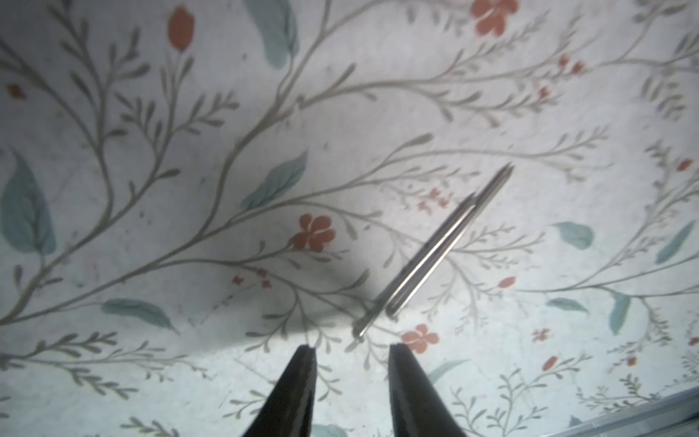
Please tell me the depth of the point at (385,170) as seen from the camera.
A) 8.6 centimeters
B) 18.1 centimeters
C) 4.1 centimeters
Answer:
A) 8.6 centimeters
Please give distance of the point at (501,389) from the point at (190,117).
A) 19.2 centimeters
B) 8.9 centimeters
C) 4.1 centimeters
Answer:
A) 19.2 centimeters
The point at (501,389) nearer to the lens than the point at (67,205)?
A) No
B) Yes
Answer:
A) No
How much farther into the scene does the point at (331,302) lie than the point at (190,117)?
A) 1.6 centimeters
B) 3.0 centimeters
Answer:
B) 3.0 centimeters
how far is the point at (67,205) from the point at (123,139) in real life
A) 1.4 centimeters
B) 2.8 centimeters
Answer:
B) 2.8 centimeters
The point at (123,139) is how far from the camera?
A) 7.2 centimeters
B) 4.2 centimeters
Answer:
A) 7.2 centimeters
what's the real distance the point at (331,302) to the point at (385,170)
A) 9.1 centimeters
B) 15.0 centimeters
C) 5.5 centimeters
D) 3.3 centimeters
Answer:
C) 5.5 centimeters
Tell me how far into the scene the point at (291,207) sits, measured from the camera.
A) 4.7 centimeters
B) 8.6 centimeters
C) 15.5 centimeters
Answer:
B) 8.6 centimeters
